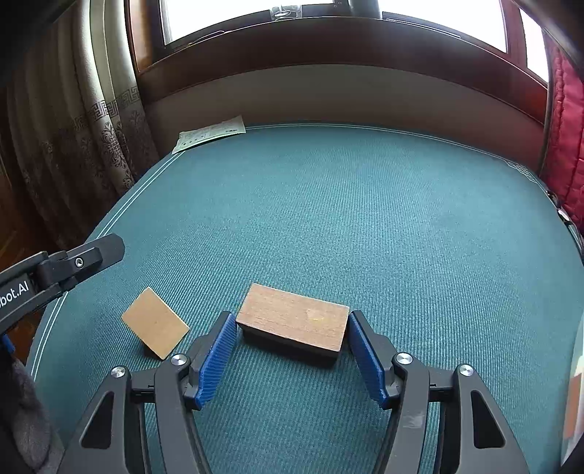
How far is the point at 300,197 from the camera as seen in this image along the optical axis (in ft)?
0.696

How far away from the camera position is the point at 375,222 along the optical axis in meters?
0.181

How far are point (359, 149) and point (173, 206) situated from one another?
0.251 meters

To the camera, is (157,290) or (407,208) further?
(407,208)

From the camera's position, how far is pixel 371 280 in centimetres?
14.5

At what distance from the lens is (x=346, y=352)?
11.6 centimetres

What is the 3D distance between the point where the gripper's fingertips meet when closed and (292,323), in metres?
0.015

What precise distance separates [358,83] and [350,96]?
34mm

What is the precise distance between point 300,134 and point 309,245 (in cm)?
24.6

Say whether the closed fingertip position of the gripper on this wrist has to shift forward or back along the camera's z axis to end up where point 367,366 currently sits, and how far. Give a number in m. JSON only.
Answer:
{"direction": "back", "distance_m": 0.047}

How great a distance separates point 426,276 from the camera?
0.462 ft

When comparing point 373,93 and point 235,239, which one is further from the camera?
point 373,93

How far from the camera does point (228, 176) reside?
258 millimetres

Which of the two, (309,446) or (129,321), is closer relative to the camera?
(309,446)

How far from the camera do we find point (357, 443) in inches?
3.20

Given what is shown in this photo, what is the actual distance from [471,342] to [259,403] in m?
0.135

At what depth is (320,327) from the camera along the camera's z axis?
111 millimetres

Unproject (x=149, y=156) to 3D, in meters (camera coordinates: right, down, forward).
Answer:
(-0.423, -0.295, 0.516)

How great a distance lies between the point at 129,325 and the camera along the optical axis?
11.1cm

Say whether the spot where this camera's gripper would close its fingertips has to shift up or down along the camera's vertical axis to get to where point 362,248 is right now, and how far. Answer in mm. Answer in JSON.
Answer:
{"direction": "up", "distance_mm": 43}

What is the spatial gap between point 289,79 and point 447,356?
1.669ft

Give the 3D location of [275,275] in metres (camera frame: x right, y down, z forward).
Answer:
(-0.013, 0.013, 0.156)

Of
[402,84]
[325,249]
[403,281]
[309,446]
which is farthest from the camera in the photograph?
[402,84]

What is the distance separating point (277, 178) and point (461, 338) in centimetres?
22.9

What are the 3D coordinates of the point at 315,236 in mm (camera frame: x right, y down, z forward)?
(18, -16, 177)

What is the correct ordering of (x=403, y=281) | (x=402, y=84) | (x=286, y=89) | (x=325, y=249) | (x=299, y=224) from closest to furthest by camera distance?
(x=403, y=281) → (x=325, y=249) → (x=299, y=224) → (x=402, y=84) → (x=286, y=89)

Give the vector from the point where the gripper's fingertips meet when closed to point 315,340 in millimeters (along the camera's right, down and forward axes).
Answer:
(10, 5, -22)
